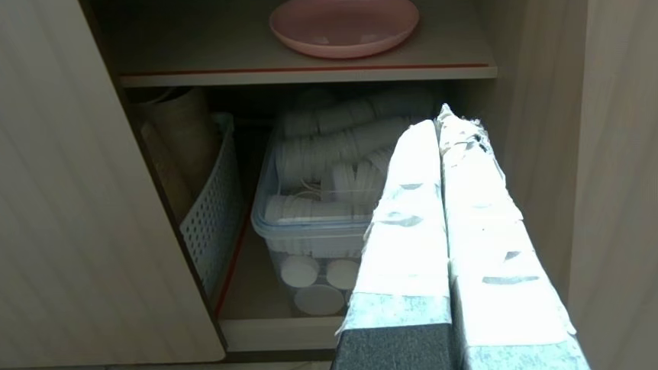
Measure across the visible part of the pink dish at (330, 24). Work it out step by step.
Real span ≈ 19.5 cm
Opposite edges: (269, 24), (417, 24)
Span in the image = 417 - 269 = 148 px
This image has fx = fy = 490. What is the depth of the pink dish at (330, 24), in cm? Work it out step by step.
Depth = focal length × real span / span in the image = 490 × 19.5 / 148 = 64.6 cm
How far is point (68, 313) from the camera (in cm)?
68.8
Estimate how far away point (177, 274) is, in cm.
63.9
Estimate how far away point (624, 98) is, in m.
0.314
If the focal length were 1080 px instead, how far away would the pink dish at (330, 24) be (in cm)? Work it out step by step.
Depth = focal length × real span / span in the image = 1080 × 19.5 / 148 = 142.3 cm
